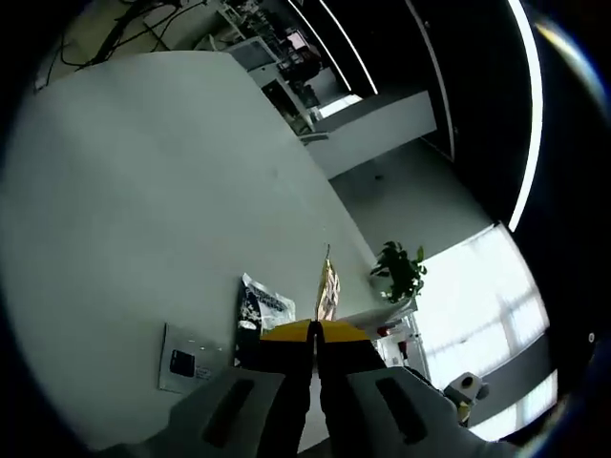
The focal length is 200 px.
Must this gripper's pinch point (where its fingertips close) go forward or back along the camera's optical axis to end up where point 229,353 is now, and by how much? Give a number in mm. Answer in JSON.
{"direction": "forward", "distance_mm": 48}

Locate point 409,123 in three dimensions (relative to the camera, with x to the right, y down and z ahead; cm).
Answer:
(157.6, -165.9, 259.1)

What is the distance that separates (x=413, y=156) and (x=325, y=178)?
10.599ft

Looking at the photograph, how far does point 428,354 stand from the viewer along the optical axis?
5.706 ft

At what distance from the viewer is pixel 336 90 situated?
4.766 metres

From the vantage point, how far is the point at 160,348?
0.112m

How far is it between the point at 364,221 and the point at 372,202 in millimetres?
406

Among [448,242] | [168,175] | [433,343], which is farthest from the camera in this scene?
[448,242]

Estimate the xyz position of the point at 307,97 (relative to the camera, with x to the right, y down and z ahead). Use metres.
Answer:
(-0.026, -2.476, 3.245)

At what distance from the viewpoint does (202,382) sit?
0.126m

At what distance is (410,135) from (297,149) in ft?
9.084

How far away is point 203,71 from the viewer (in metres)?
0.357

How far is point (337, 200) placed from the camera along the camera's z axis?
1.238 m

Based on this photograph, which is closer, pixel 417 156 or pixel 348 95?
pixel 417 156

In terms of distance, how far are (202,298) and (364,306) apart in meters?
0.695

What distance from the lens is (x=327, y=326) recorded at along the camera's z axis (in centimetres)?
9.9

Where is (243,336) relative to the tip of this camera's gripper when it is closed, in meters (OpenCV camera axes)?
(-0.071, 0.072, 0.073)

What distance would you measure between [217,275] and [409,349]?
5.773 feet

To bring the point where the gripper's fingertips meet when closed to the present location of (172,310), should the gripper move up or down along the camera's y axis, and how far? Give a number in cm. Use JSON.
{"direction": "down", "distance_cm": 2.5}

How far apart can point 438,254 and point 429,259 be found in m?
0.158

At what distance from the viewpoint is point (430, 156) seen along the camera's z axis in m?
3.269

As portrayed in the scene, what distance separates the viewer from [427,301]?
212.7 cm

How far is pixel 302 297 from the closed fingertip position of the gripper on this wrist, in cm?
25.1

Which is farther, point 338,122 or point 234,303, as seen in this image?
point 338,122

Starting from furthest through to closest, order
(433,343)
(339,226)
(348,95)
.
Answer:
(348,95) → (433,343) → (339,226)

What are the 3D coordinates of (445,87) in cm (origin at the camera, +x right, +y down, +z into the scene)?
(187.6, -194.9, 177.6)

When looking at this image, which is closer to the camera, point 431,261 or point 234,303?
point 234,303
